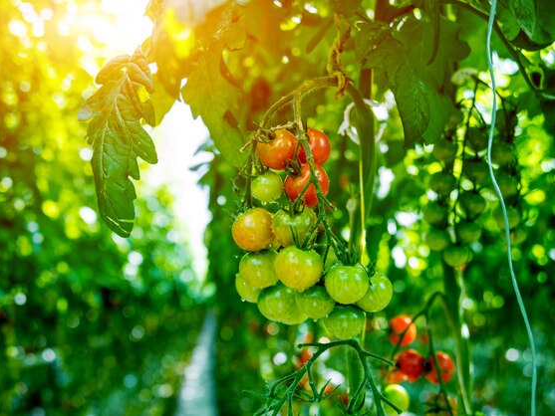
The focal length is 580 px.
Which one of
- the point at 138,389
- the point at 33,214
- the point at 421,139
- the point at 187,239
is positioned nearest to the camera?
the point at 421,139

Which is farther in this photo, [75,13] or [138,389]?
[138,389]

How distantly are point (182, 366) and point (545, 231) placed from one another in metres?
7.59

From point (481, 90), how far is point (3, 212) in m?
1.67

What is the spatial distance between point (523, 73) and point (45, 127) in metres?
1.99

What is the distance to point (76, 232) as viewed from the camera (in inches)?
125

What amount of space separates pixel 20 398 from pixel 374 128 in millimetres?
2987

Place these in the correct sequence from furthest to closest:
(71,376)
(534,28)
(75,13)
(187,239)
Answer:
(187,239), (71,376), (75,13), (534,28)

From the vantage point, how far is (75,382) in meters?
3.67

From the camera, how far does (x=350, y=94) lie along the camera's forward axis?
77 cm

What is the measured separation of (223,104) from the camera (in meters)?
0.83

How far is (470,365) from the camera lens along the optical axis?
39.1 inches

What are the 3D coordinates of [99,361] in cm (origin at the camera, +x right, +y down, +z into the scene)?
(-133, 115, 433)

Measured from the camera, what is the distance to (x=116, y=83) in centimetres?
69

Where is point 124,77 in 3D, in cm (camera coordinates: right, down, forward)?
(-18, -15, 67)

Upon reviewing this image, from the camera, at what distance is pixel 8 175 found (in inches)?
80.2

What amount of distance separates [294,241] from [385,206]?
901 mm

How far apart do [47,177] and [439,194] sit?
1853mm

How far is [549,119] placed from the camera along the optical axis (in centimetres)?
90

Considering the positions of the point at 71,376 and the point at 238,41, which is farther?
the point at 71,376

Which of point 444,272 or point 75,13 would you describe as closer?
point 444,272

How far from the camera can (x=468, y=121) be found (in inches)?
39.0

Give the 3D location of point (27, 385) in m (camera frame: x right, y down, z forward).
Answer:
(-1.36, 0.97, 3.16)
